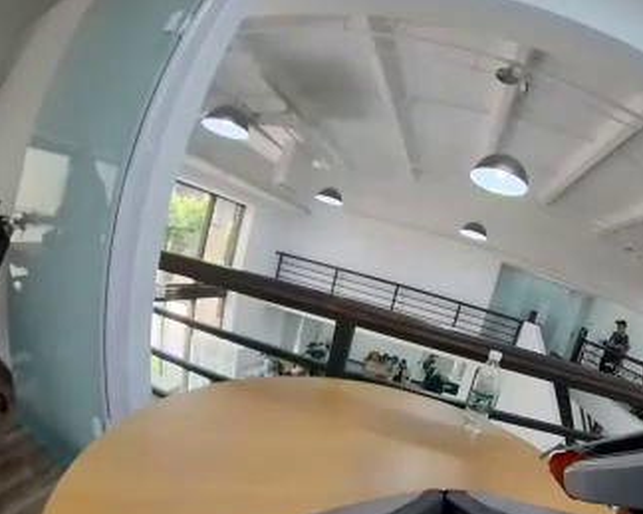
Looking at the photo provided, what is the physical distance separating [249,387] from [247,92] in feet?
16.485

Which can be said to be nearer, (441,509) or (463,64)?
(441,509)

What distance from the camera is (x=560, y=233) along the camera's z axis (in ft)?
15.788

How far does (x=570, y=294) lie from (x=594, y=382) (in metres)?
5.611

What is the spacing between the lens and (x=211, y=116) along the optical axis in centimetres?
343.9

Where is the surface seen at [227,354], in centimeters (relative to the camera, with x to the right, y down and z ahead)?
(-167.8, 157.1, 521.8)

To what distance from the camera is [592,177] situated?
3.624 meters

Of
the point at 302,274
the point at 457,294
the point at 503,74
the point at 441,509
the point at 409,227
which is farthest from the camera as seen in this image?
the point at 302,274

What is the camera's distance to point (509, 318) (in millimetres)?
4823

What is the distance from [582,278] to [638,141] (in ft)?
10.307

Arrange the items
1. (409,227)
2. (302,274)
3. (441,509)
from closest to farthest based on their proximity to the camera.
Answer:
1. (441,509)
2. (409,227)
3. (302,274)

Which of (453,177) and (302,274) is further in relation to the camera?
(302,274)

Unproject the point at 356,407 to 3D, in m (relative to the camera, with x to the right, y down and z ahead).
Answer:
(0.069, 0.375, 0.699)

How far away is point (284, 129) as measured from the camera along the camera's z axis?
4.319 m

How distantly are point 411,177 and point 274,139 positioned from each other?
9.059ft

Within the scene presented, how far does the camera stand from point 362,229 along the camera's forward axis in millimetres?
6462

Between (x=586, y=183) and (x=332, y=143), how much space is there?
15.350 ft

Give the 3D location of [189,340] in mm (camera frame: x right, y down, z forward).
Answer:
(-2457, 1379, 5564)

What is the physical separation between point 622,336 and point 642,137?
391.4 centimetres

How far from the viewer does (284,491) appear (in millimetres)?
384

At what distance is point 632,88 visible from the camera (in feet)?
5.869

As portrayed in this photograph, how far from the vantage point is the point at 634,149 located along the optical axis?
2608mm
